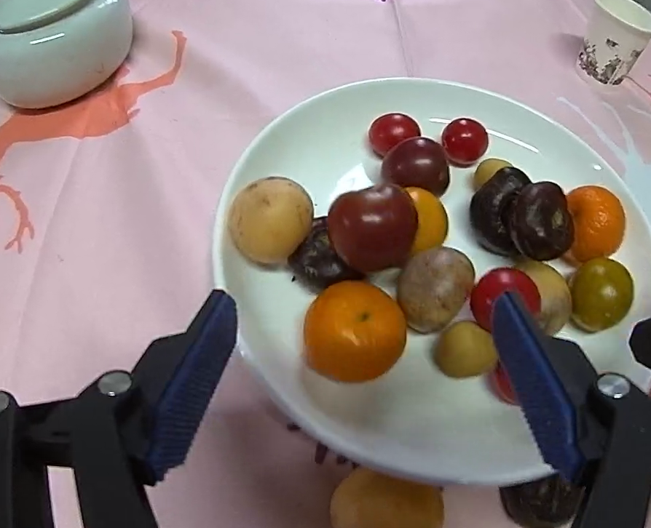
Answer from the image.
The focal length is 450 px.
Quick one: pixel [373, 113] nearer the lens than pixel [355, 505]? -> nope
Quick one: pixel [330, 27] nearer the lens than pixel [77, 43]? -> nope
Quick one: pixel [308, 151] nearer the lens than pixel [612, 3]? -> yep
What distance separates pixel [88, 412] from the camera? -> Roughly 2.9 in from the viewpoint.
Now find how far pixel [308, 151] is from pixel [373, 113]. -> Roughly 2.2 in.
